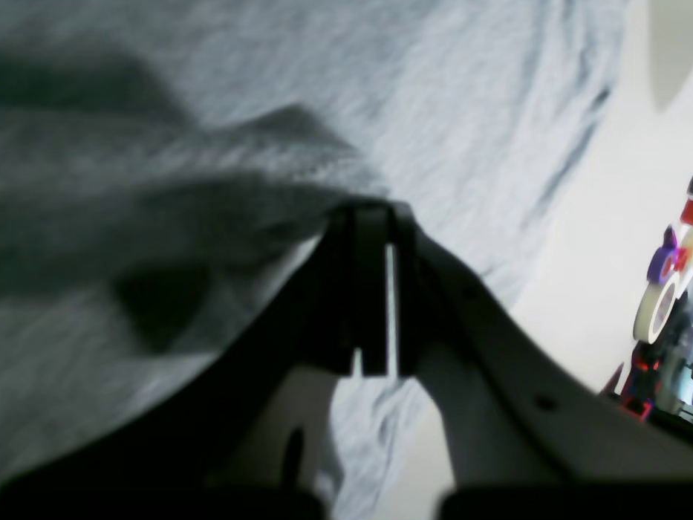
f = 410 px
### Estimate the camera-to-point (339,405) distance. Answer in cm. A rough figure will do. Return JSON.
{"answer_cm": 20}

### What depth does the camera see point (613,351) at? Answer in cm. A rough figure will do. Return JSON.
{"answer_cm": 53}

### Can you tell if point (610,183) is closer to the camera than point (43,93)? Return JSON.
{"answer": false}

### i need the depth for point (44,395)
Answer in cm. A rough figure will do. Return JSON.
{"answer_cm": 12}

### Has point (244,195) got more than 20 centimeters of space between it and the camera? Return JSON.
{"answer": false}

